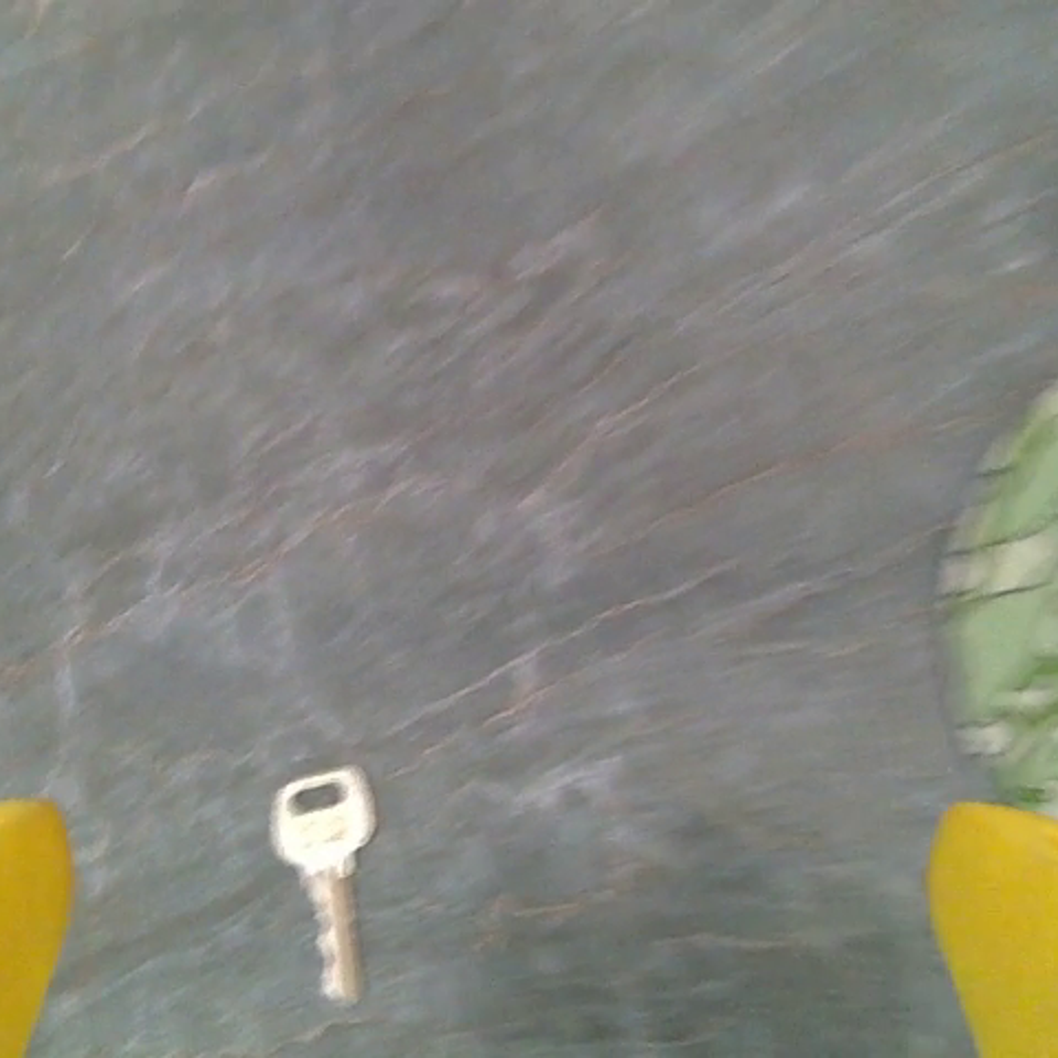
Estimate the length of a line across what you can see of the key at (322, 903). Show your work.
Physical size ≈ 5.1 cm
Opposite edges: (322, 772), (322, 992)
Size in pixels = 992 − 772 = 220 px
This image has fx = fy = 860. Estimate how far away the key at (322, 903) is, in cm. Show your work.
Distance = focal length × physical size ÷ size in pixels = 860 × 5.1 ÷ 220 = 19.9 cm
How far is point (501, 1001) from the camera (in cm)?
19.3
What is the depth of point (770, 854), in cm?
19.1
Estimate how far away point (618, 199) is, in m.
0.264
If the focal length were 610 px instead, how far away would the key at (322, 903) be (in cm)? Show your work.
Distance = focal length × physical size ÷ size in pixels = 610 × 5.1 ÷ 220 = 14.1 cm
